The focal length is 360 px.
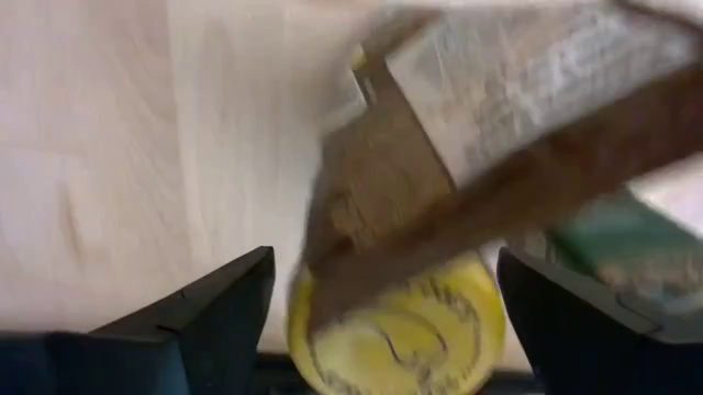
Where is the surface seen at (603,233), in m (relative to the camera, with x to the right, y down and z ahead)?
(0.087, 0.012, 0.124)

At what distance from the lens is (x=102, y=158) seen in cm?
17.3

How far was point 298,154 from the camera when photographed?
0.564 feet

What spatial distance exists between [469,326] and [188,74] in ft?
0.493

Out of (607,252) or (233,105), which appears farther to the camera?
(233,105)

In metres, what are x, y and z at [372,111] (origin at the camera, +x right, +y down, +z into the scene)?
(0.005, -0.024, 0.096)

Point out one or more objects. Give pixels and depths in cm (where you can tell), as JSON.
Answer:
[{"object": "brown packet", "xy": [494, 165]}, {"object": "yellow-lidded jar", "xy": [395, 330], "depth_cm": 7.4}, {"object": "green-lidded jar", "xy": [637, 252], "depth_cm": 11.3}]

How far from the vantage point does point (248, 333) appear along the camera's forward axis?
0.286ft

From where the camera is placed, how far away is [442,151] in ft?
0.243

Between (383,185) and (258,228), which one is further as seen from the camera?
(258,228)

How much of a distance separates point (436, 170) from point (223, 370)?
0.061 metres

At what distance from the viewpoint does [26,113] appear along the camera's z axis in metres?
0.163

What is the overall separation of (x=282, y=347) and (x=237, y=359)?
0.159 meters

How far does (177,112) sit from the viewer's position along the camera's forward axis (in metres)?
0.163

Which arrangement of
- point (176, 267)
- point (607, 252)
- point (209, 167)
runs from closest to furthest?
point (607, 252), point (209, 167), point (176, 267)

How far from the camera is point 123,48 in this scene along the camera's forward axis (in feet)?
0.495

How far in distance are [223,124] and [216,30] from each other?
0.131ft

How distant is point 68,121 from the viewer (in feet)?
0.539
